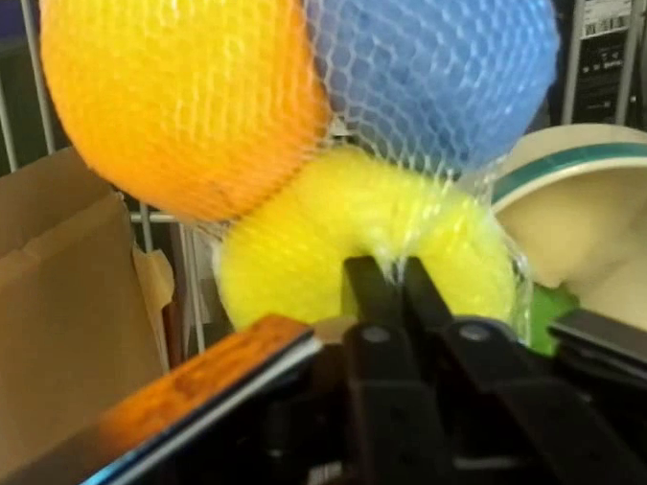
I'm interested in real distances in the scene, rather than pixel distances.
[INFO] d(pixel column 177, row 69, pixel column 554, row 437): 10.5 centimeters.
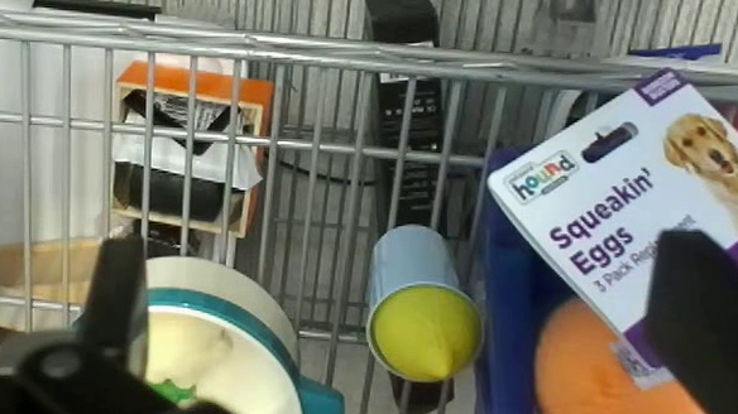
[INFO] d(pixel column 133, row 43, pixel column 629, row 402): 25.2 centimeters.
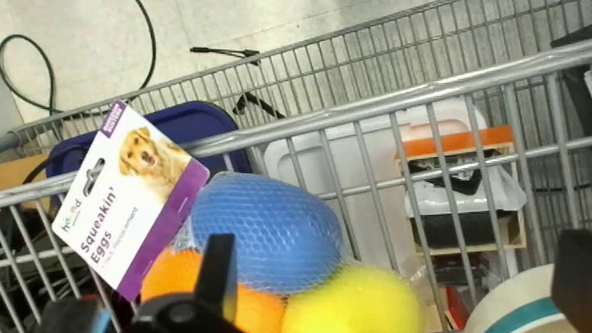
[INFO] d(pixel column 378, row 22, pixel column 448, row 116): 23.2 centimeters.
